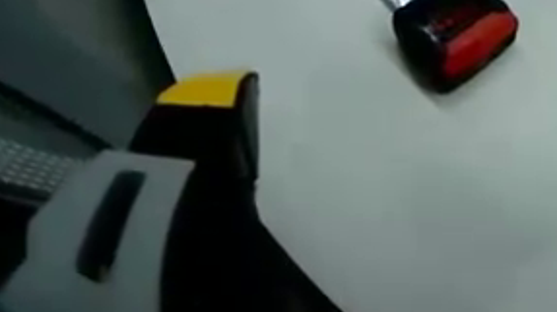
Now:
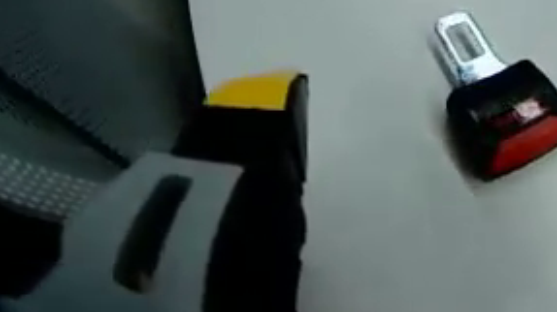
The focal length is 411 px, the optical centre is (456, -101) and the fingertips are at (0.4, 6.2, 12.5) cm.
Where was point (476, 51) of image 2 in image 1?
out of view
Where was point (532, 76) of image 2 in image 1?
out of view
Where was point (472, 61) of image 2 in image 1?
out of view
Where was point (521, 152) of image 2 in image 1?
[469, 51]
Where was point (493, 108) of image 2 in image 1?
[435, 18]
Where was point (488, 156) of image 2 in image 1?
[438, 59]
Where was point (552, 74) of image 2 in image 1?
out of view
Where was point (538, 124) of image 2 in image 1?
[481, 24]
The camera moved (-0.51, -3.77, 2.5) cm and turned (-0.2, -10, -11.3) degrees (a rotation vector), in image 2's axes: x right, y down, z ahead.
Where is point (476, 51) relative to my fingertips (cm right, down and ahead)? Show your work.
In image 1: out of view, so can't triangulate
Depth by eye ~ 20.7 cm
Right of the camera ~ 1.1 cm
Down from the camera ~ 8.1 cm
Offset = (right, down, depth) - fingertips = (1.1, 8.1, 20.7) - (0.4, 6.2, 12.5) = (0.7, 1.9, 8.2) cm
Would the fingertips close on that exact spot? no
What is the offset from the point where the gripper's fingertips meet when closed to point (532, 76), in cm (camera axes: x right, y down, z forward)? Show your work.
In image 1: out of view, so can't triangulate
Depth by eye ~ 17.8 cm
Right of the camera ~ 3.6 cm
Down from the camera ~ 8.3 cm
Offset = (right, down, depth) - fingertips = (3.6, 8.3, 17.8) - (0.4, 6.2, 12.5) = (3.2, 2.1, 5.3) cm
Would the fingertips close on that exact spot? no
